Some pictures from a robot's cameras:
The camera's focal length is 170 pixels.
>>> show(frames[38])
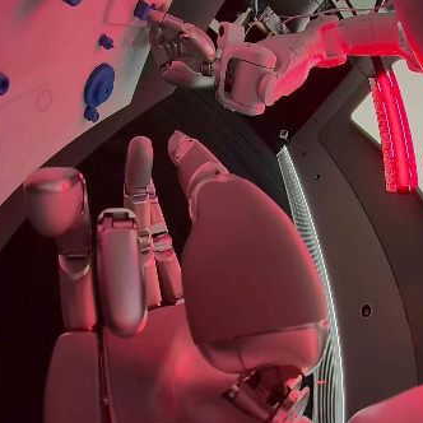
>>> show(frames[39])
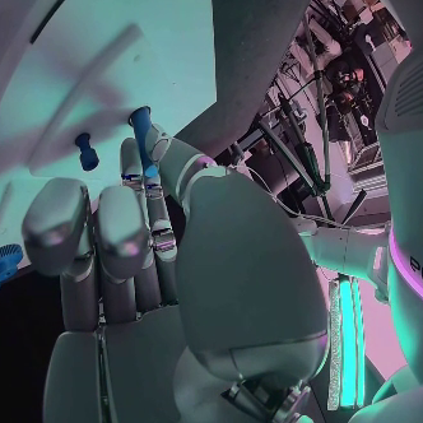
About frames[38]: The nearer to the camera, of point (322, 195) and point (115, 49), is point (115, 49).
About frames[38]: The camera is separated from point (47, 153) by 17 centimetres.
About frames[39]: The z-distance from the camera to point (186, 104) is 18 centimetres.
